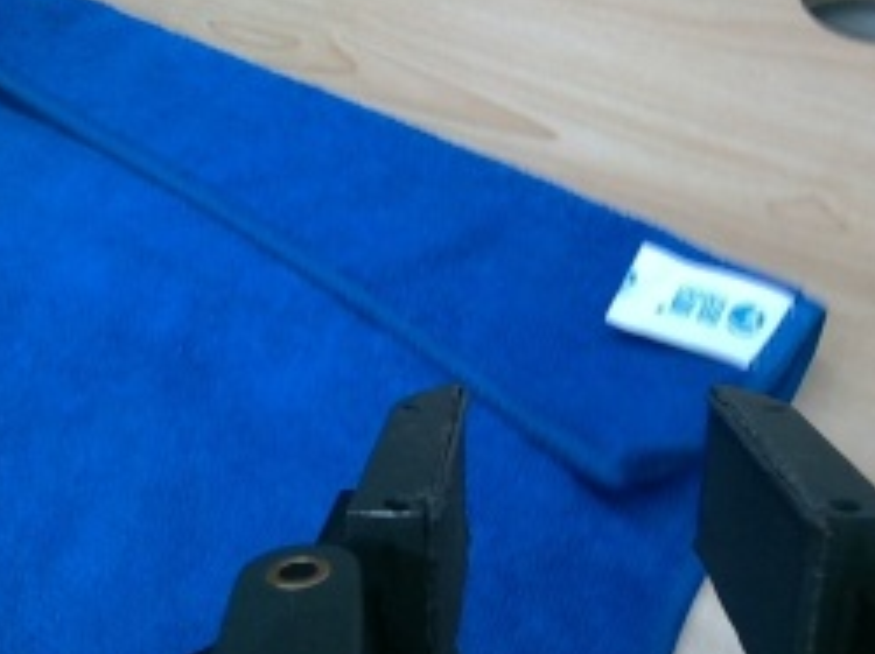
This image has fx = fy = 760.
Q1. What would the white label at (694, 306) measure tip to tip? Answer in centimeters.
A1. Approximately 3.4 cm

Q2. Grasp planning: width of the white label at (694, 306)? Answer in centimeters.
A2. Approximately 1.9 cm

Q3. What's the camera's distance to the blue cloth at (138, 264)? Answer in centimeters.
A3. Approximately 20.4 cm

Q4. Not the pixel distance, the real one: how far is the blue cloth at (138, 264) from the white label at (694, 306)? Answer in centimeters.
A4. Approximately 14.7 cm

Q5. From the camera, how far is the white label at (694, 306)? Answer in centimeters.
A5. Approximately 16.5 cm

